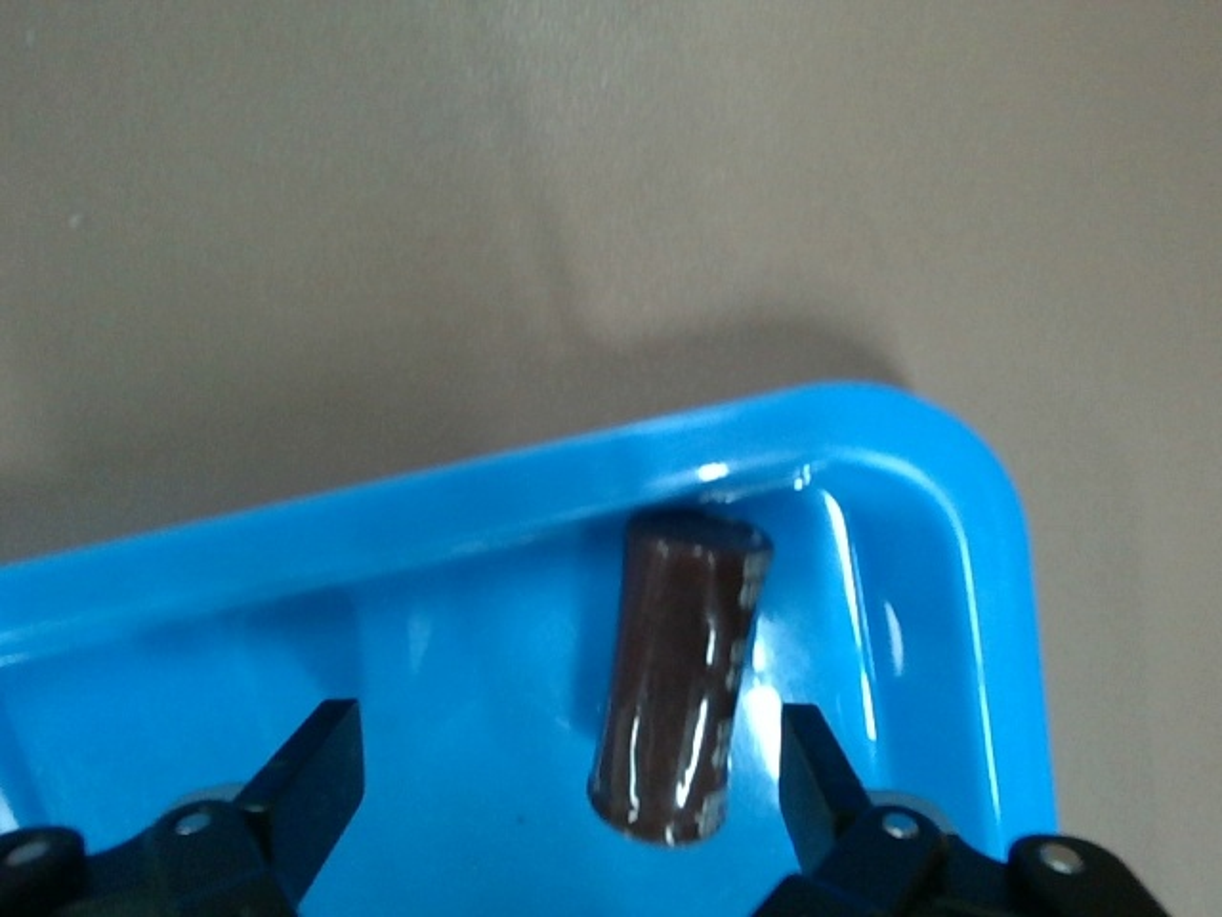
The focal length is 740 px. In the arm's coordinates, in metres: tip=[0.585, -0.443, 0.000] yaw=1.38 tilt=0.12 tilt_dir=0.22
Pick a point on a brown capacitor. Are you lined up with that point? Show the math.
Brown capacitor: pixel (678, 681)
Going straight down, the gripper lands at: (570, 735)
Offset right in the picture ~ 0.021 m
Offset up in the picture ~ 0.028 m
Picture right, in the arm's axes = (cos(yaw), sin(yaw)) = (cos(1.38), sin(1.38)) = (0.190, 0.982)
Picture up, in the arm's axes = (-sin(yaw), cos(yaw)) = (-0.982, 0.190)
Move = offset right * picture right + offset up * picture up = 0.021 * (0.190, 0.982) + 0.028 * (-0.982, 0.190) = (-0.024, 0.026) m
Goal = tip + move = (0.585, -0.443) + (-0.024, 0.026) = (0.561, -0.417) m
Distance to move = sqrt((-0.024)**2 + 0.026**2) = 0.035 m
Lined up (within 0.02 m)? 0.035 >= 0.02, so no
